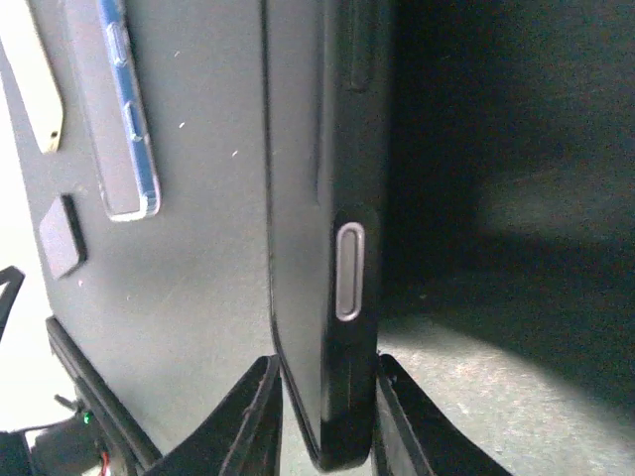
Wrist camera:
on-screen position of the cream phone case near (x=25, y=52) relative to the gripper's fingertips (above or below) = above
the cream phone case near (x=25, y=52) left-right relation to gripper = left
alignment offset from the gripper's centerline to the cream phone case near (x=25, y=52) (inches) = 10.7 left, then 2.8 up
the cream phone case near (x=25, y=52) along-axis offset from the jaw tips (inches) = 12.4
